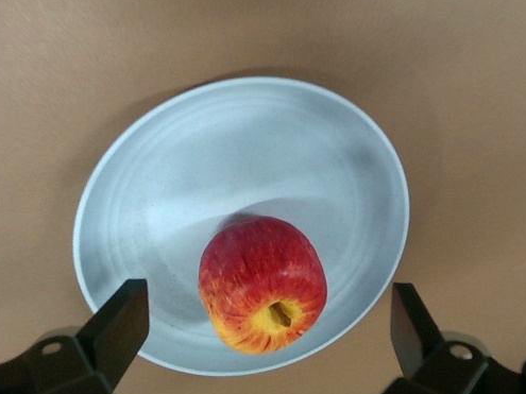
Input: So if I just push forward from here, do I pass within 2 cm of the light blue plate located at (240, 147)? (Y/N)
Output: N.
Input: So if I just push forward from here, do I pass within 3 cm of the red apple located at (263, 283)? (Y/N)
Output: Y.
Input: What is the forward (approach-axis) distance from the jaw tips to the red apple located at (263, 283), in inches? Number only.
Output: 1.7
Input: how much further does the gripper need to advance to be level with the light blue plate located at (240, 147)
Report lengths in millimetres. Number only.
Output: 85
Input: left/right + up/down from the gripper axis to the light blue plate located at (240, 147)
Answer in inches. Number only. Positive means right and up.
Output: [-0.9, 2.3]
